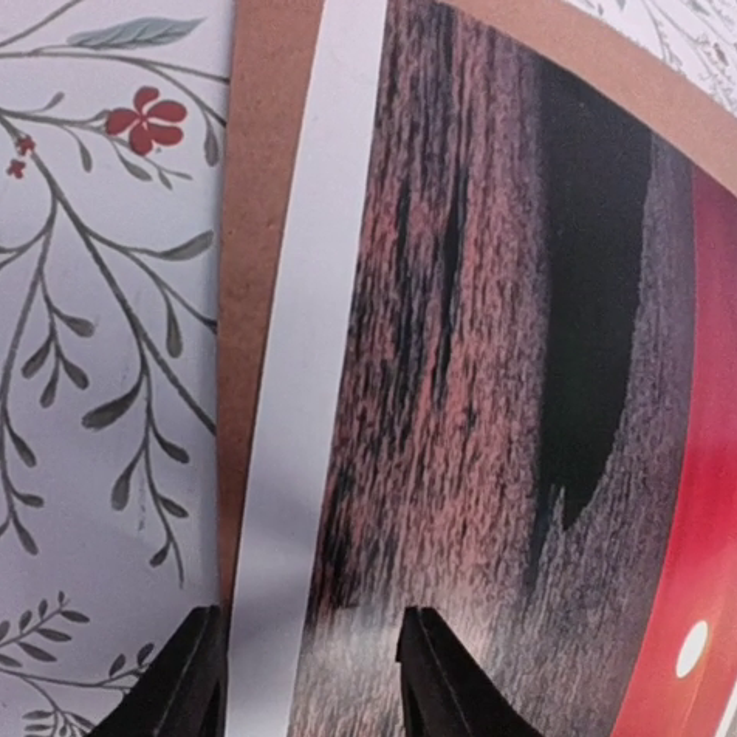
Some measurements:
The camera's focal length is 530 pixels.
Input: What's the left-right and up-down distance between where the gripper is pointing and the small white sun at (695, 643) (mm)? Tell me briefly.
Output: 164 mm to the right and 92 mm down.
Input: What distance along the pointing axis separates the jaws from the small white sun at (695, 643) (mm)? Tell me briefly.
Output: That'd be 35 mm.
